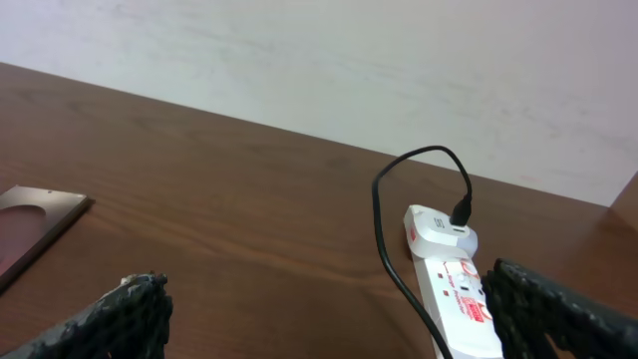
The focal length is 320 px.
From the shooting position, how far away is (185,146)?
0.490 metres

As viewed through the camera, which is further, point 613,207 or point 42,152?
point 613,207

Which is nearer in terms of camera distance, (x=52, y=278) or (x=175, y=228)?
(x=52, y=278)

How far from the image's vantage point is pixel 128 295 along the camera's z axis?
7.7 centimetres

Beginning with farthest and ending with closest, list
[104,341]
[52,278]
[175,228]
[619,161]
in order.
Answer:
[619,161]
[175,228]
[52,278]
[104,341]

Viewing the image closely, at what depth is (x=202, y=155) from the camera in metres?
0.478

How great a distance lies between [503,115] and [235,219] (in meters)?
0.491

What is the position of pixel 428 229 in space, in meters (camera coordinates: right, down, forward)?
(0.116, 0.054, 0.335)

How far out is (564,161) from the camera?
592 mm

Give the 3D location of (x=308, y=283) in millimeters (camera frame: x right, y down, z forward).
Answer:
(-7, 103, 315)

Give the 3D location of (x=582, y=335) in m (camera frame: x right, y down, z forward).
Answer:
(0.050, 0.030, 0.060)

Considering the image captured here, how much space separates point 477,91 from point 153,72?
58.0 cm

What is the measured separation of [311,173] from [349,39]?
23.2 centimetres

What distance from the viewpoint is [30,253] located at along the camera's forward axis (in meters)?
0.275

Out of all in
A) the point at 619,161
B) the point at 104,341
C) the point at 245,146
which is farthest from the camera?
the point at 619,161

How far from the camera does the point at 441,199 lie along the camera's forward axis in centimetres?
51.4

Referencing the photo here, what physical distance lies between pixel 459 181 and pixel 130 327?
598mm

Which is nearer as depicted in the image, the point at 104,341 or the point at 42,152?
the point at 104,341

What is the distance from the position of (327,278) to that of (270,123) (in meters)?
0.369

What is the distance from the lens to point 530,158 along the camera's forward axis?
59.5 centimetres

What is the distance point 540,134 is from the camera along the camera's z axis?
1.882 feet

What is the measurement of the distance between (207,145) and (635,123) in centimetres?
72.1

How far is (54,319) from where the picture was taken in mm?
236
